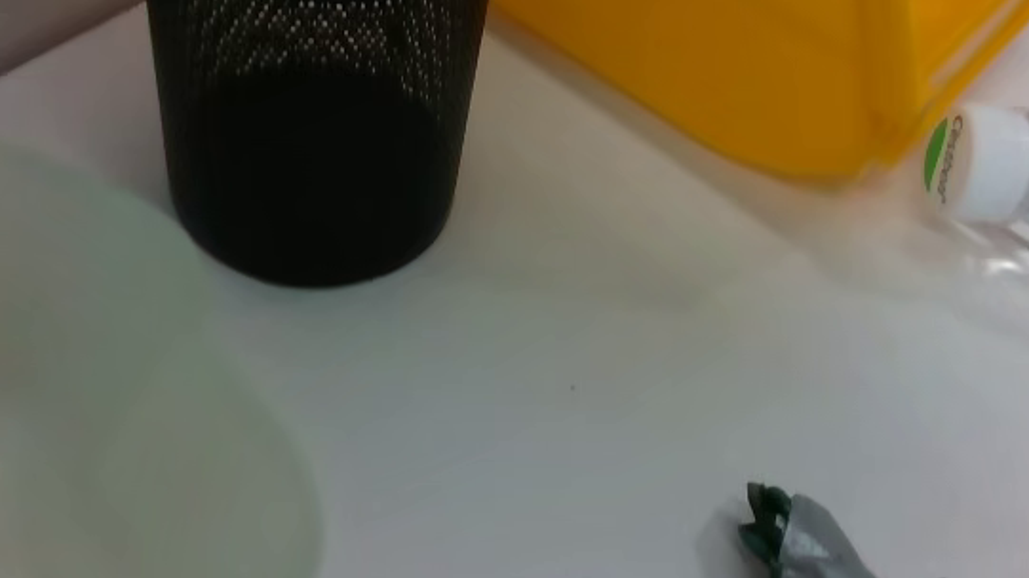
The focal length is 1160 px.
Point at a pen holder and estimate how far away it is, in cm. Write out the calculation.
Position in the image: (320, 80)
Edges: (155, 59), (476, 59)
Apparent size = 476 - 155 = 321 px
True size ~ 7.5 cm
Depth = focal length * true size / apparent size = 1160 * 7.5 / 321 = 27.1 cm
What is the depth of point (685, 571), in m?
0.276
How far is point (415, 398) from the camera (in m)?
0.295
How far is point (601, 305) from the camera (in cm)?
32.0
